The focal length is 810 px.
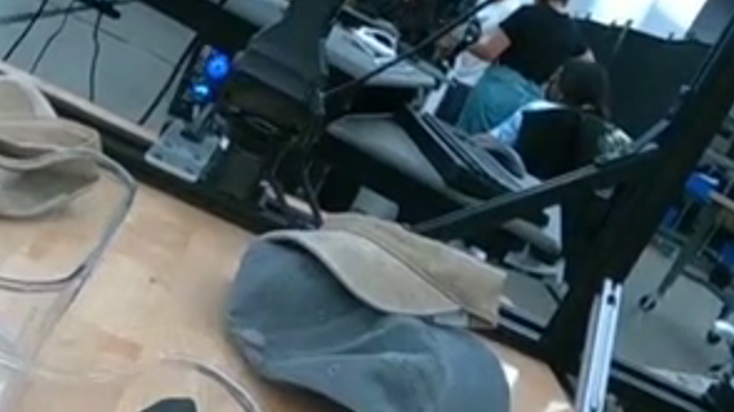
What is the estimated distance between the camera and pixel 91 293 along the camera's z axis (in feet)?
1.658

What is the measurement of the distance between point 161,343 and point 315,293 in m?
0.126

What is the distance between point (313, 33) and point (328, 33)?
1.6 centimetres

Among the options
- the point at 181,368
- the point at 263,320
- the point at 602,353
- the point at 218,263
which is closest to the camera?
the point at 181,368

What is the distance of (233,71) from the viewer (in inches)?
28.93

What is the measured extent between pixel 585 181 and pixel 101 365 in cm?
50.8

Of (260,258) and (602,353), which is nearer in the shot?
(260,258)

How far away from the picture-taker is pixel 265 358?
515 mm

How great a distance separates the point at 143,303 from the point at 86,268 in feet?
0.142

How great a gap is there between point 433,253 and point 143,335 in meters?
0.245

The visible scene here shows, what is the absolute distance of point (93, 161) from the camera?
60.5 centimetres

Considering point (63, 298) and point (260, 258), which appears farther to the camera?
point (260, 258)

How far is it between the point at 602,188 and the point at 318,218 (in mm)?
282

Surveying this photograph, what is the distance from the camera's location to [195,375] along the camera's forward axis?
0.474m

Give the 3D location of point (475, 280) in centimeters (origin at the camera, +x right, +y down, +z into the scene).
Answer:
(8.9, 6.2, 66.0)

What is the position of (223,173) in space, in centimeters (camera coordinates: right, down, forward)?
(-13.5, -2.9, 77.2)

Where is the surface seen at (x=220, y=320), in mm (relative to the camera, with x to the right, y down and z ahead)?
(-101, 80, 556)

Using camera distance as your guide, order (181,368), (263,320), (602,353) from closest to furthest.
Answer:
(181,368) → (263,320) → (602,353)

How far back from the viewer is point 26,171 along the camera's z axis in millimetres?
572

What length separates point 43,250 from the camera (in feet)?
1.728

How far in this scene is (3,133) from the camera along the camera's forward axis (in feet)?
1.951

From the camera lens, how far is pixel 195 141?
0.842 metres

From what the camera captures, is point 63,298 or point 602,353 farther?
point 602,353
